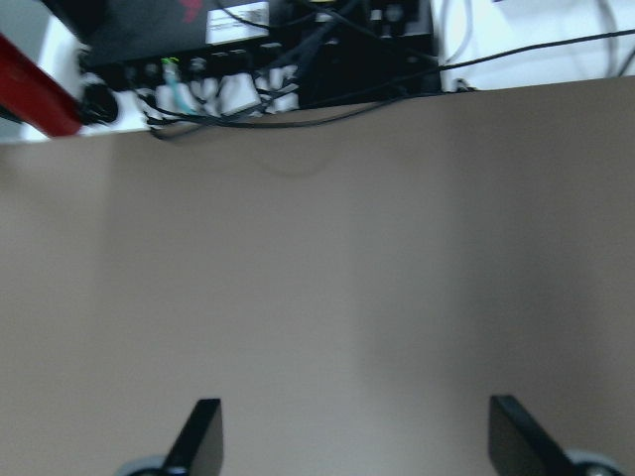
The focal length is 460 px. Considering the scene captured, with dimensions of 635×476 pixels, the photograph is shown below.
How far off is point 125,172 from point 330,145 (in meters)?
0.183

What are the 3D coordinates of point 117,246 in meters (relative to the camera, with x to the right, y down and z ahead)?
(-0.162, 0.005, 0.374)

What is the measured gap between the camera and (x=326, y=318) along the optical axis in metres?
0.347

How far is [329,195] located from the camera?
1.278 feet

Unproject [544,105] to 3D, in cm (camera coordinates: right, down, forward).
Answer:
(20.7, -12.4, 42.3)

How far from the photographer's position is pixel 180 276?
1.190ft

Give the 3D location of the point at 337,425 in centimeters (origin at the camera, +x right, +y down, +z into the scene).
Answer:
(1.4, 12.7, 31.7)

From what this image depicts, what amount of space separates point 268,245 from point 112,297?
0.125 metres

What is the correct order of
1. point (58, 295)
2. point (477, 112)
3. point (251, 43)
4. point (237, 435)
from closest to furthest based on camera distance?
1. point (237, 435)
2. point (58, 295)
3. point (477, 112)
4. point (251, 43)

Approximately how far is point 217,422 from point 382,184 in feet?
0.969

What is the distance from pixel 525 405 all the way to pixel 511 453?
9.44 inches

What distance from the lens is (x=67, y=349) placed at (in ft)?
1.099

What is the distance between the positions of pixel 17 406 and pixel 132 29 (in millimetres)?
381

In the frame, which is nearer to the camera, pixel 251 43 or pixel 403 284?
pixel 403 284

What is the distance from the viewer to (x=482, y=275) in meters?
0.364

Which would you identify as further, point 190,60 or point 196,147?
point 190,60

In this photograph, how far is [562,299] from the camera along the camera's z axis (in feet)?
1.173

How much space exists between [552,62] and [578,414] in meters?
0.362

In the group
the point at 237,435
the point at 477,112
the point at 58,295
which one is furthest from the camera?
the point at 477,112

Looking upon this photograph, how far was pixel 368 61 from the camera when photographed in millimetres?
464

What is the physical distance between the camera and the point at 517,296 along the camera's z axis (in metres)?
0.358

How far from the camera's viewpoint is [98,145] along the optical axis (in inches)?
16.55
